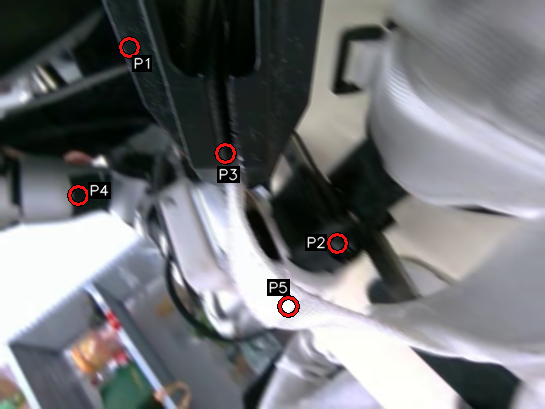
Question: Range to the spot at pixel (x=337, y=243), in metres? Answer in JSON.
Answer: {"estimate_m": 0.151}

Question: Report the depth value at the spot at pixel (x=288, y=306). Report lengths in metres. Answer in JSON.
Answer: {"estimate_m": 0.088}

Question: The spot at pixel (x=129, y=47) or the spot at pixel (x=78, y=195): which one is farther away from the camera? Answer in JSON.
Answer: {"estimate": "spot at pixel (x=78, y=195)"}

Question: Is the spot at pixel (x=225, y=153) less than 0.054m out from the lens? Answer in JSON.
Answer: {"estimate": false}

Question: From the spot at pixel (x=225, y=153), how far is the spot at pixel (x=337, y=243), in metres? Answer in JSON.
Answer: {"estimate_m": 0.091}

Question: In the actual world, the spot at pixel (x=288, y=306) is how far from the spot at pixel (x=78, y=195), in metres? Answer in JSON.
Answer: {"estimate_m": 0.281}

